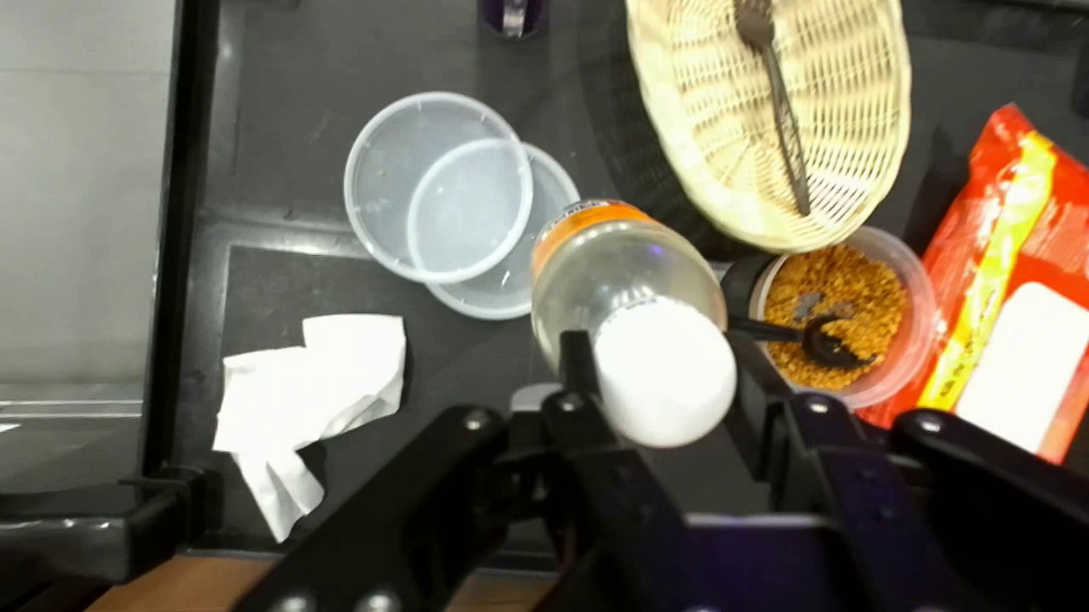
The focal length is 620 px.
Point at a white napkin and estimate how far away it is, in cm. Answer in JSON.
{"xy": [304, 393], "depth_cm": 40.5}
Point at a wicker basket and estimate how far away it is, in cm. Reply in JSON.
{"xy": [840, 41], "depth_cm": 40.0}
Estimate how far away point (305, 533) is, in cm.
42.2
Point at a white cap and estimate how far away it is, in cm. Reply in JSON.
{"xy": [667, 366], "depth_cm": 15.2}
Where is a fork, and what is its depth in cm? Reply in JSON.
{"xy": [750, 26], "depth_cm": 41.6}
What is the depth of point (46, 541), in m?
0.33
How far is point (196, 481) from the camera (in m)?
0.41
